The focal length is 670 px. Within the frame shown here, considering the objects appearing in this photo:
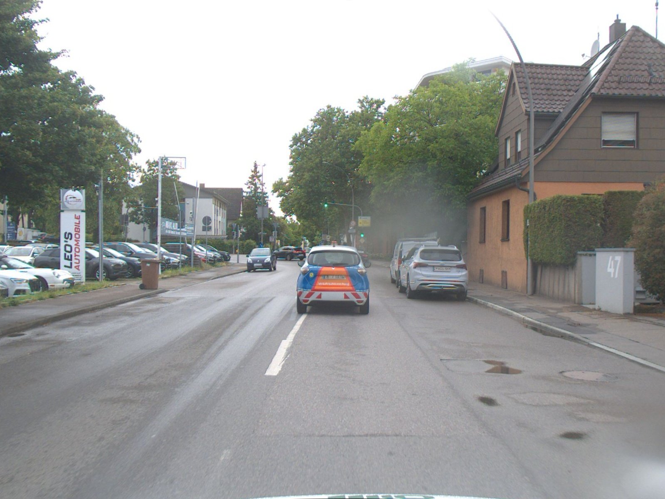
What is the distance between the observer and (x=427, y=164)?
31.9 m

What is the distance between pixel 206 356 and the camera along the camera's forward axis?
9701 mm

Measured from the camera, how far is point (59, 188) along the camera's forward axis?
14.6 meters

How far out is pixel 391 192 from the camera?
3407cm

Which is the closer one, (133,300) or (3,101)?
(3,101)

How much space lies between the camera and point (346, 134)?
7150cm

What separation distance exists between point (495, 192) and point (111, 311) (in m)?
16.2

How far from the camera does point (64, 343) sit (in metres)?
11.4

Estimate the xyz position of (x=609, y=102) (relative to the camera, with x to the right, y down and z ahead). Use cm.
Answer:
(935, -472, 2242)

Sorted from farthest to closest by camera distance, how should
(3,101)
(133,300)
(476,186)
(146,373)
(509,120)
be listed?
(476,186), (509,120), (133,300), (3,101), (146,373)

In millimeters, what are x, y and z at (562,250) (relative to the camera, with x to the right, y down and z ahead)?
(6424, 31, 18593)

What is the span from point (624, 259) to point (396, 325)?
20.1 feet

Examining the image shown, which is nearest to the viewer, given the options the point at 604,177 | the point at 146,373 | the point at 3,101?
the point at 146,373

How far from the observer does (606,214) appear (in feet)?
61.0

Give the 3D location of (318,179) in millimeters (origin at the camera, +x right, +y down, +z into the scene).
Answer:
(-1527, -7158, 72249)

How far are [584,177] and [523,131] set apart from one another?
3.96 meters

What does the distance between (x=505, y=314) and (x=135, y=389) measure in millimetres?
11534

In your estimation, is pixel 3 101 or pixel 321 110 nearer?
pixel 3 101

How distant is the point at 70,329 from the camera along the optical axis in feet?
43.8

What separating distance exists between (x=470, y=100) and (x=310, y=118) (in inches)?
1723

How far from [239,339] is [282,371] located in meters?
3.35

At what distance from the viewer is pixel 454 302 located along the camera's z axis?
65.8ft

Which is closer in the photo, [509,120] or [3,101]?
[3,101]
